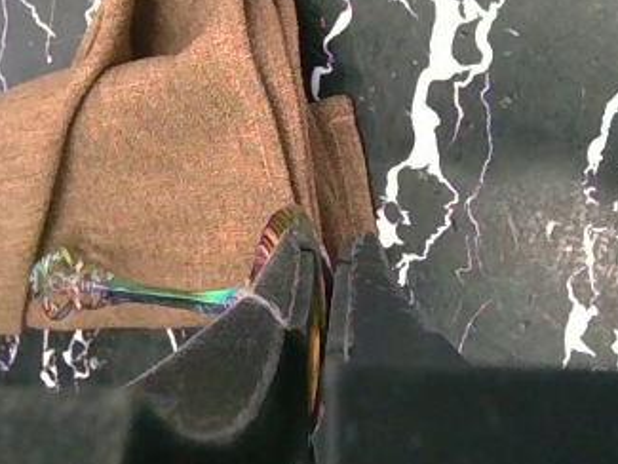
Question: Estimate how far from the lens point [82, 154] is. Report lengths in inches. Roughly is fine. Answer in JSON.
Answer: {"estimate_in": 11}

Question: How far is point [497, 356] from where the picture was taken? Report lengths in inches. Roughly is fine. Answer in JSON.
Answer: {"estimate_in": 10}

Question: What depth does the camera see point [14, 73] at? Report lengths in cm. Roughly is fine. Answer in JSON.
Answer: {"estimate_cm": 32}

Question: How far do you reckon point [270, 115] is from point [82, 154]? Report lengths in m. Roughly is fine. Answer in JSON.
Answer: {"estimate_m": 0.08}

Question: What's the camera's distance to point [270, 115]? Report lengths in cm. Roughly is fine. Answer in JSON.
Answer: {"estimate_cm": 23}

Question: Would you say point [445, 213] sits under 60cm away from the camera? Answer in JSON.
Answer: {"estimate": true}

